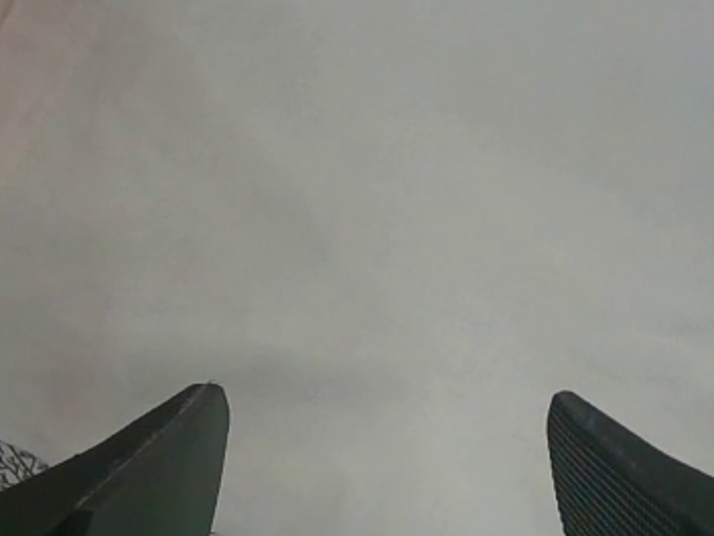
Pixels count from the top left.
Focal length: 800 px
<question>distance gripper fingertips→the white cloth @ (396, 126) (inches)?</question>
<answer>About 4.1 inches straight-line.</answer>
